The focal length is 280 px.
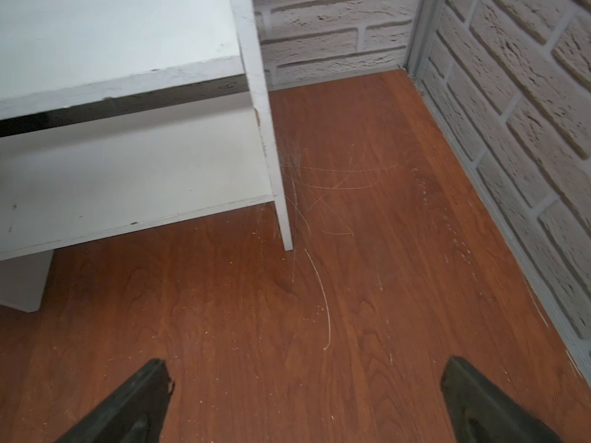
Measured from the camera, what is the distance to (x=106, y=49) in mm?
171

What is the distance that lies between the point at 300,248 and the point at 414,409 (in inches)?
8.13

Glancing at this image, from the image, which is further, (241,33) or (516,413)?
(241,33)

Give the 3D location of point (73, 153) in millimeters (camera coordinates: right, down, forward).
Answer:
(-237, -68, 313)

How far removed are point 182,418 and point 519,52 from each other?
55.1cm

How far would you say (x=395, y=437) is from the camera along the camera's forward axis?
272 millimetres

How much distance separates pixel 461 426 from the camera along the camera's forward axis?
8.4 centimetres

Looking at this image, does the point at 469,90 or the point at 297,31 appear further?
the point at 297,31

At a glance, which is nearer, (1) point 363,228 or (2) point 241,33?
(2) point 241,33

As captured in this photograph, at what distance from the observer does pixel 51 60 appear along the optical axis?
0.556ft

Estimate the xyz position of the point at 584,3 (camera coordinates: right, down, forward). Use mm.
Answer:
(277, -195, 250)

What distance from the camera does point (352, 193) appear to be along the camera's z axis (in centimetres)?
40.9

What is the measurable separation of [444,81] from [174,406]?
60.1 cm

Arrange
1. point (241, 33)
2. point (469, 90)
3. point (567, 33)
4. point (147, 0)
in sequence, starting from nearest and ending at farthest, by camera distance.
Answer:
1. point (241, 33)
2. point (147, 0)
3. point (567, 33)
4. point (469, 90)

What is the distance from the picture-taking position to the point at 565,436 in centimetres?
26.0

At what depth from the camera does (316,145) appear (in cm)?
45.9

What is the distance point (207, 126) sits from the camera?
32.0 centimetres

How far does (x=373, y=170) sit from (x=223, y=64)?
1.024 ft

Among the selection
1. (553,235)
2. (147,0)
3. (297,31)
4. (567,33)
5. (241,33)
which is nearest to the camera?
(241,33)

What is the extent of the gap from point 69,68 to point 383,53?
559 millimetres

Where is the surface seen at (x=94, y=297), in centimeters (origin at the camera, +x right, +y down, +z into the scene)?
(-24.8, 8.7, 36.4)

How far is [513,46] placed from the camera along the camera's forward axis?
33.8cm

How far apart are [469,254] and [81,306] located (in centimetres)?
49.0
